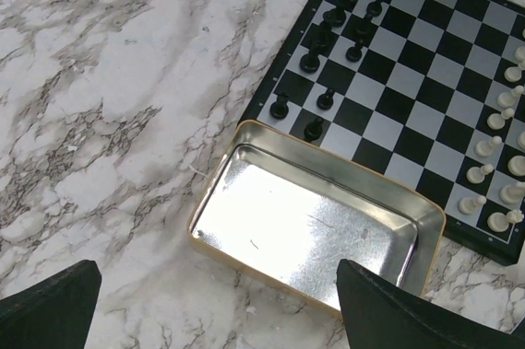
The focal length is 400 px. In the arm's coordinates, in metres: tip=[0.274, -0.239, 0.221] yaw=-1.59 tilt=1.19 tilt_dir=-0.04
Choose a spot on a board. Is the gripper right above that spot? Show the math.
Board: at (404, 125)
Spot straight below the gripper: (214, 313)
Gap right in the image ≈ 0.182 m
Gap up in the image ≈ 0.175 m
Image right, in the arm's axes = (cos(yaw), sin(yaw)) = (cos(-1.59), sin(-1.59)) = (-0.019, -1.000)
Image up, in the arm's axes = (-sin(yaw), cos(yaw)) = (1.000, -0.019)
Move = gap right · image right + gap up · image up = 0.182 · (-0.019, -1.000) + 0.175 · (1.000, -0.019) = (0.172, -0.185) m
New position = tip + move = (0.274, -0.239) + (0.172, -0.185) = (0.446, -0.424) m
Distance to move = √(0.172² + (-0.185)²) = 0.253 m
Lined up (within 0.02 m)? 0.253 ≥ 0.02, so no
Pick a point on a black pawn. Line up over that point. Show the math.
Black pawn: at (326, 98)
Spot straight below the gripper: (214, 313)
Gap right in the image ≈ 0.105 m
Gap up in the image ≈ 0.198 m
Image right, in the arm's axes = (cos(yaw), sin(yaw)) = (cos(-1.59), sin(-1.59)) = (-0.019, -1.000)
Image up, in the arm's axes = (-sin(yaw), cos(yaw)) = (1.000, -0.019)
Move = gap right · image right + gap up · image up = 0.105 · (-0.019, -1.000) + 0.198 · (1.000, -0.019) = (0.196, -0.109) m
New position = tip + move = (0.274, -0.239) + (0.196, -0.109) = (0.470, -0.348) m
Distance to move = √(0.196² + (-0.109)²) = 0.224 m
Lined up to begin with (within 0.02 m)? 0.224 ≥ 0.02, so no
